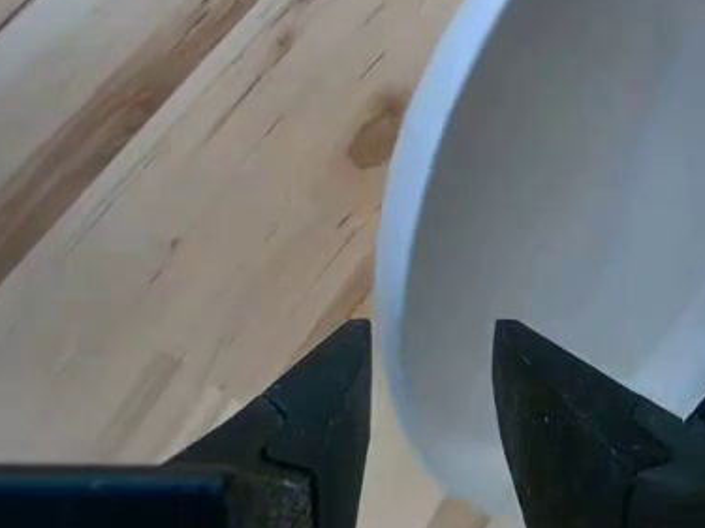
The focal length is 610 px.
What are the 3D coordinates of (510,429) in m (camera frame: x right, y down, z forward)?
(0.024, 0.025, 0.093)

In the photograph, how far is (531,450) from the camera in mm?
86

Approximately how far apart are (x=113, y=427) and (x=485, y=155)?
0.456ft

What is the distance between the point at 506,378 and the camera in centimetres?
9.4

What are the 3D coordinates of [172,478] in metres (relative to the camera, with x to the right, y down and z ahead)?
(-0.010, 0.012, 0.036)

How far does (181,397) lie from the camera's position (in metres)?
0.20

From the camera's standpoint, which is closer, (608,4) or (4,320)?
(608,4)

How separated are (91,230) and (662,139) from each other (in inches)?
6.71

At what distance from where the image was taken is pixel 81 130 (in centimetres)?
18.3

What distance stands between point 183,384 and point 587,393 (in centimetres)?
15.3

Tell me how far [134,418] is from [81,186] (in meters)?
0.07

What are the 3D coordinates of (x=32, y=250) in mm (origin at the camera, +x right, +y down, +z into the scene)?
(-91, -4, 179)

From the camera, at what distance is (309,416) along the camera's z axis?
0.229ft

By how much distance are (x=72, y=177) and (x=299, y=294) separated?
0.270 feet

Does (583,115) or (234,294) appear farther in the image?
(234,294)

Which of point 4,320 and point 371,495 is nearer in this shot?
point 4,320

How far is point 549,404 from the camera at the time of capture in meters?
0.08

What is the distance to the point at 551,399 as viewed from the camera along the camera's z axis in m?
0.08

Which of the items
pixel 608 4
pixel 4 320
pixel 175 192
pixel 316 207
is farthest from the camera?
pixel 316 207

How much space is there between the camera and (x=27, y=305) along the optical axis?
179 millimetres

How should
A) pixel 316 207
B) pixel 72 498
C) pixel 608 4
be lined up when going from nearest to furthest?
pixel 72 498, pixel 608 4, pixel 316 207

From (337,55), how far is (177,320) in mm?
110

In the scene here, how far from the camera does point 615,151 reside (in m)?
0.16
